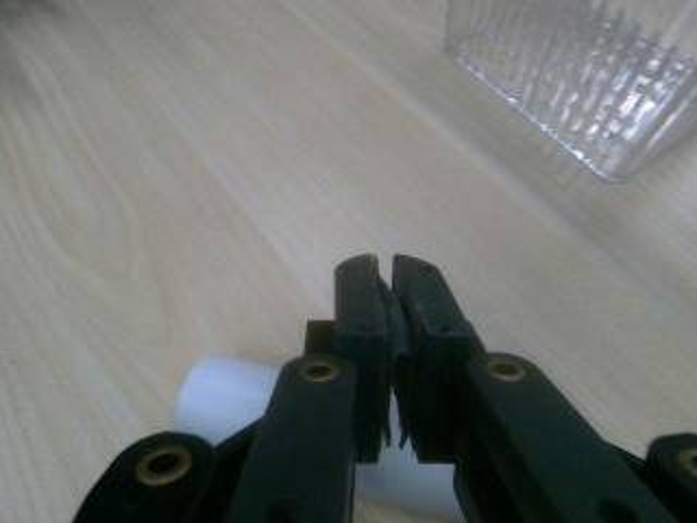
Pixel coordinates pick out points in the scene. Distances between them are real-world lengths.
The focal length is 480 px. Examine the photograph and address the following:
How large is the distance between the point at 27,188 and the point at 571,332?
20.5 centimetres

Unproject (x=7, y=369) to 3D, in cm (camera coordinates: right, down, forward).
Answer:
(-10.9, 3.4, 14.8)

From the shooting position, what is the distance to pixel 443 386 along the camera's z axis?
7.5 centimetres

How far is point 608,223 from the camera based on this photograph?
16.9 centimetres

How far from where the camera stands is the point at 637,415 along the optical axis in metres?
0.139

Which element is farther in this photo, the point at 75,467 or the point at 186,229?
the point at 186,229

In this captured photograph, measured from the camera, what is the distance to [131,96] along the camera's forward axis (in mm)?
203

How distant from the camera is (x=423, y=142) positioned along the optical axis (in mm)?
188

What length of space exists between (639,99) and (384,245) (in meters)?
0.090

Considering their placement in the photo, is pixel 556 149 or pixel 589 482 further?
pixel 556 149

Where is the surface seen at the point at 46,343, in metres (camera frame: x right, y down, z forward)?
(-0.098, 0.027, 0.151)

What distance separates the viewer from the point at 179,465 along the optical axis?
0.056 m

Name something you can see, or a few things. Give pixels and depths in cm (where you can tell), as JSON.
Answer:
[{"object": "clear ribbed plastic box", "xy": [617, 75]}, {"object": "short white roll", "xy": [221, 397], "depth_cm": 10.0}]

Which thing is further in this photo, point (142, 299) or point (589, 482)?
point (142, 299)

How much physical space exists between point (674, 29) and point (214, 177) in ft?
0.494

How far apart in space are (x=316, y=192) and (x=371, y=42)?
87 millimetres

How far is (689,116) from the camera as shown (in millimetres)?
157

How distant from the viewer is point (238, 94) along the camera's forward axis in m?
0.202
